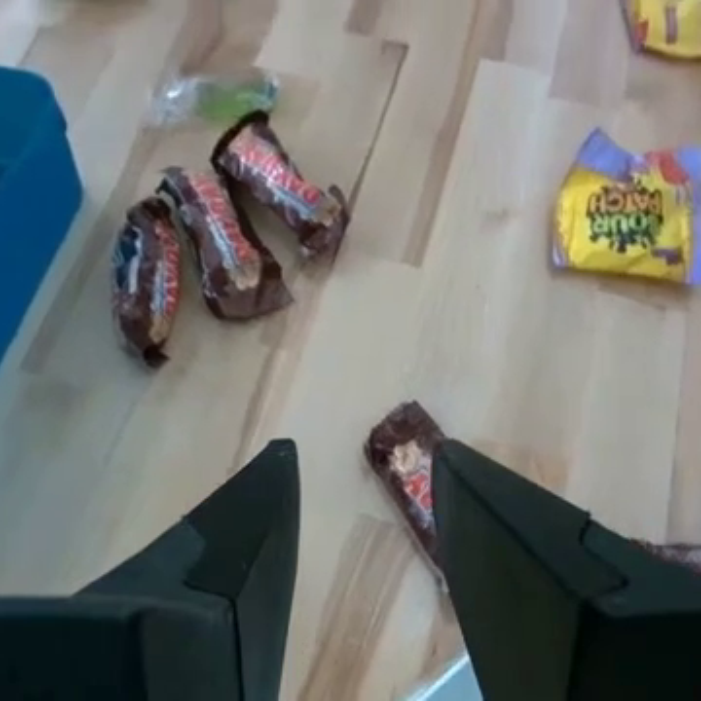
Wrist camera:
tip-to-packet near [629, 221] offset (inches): right: 5.8, then up: 0.5, then forward: 8.6
